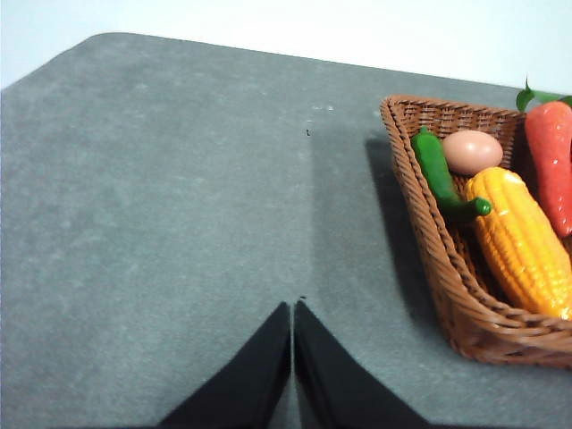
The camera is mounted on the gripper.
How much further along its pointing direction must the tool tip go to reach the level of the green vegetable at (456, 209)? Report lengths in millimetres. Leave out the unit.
183
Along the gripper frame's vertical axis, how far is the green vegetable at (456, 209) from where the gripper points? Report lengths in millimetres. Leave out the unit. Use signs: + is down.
32
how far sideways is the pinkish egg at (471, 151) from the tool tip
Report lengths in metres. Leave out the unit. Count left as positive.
-0.172
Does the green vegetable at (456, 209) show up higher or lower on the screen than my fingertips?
Higher
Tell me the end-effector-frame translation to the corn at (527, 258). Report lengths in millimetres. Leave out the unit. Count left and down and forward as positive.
(-147, 45, 127)
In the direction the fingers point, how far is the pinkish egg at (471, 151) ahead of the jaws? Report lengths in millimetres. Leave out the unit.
287
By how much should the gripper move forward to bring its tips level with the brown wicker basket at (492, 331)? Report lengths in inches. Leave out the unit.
2.4
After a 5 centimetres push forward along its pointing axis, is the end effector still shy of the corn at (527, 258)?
Yes
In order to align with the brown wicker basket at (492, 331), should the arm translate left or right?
right
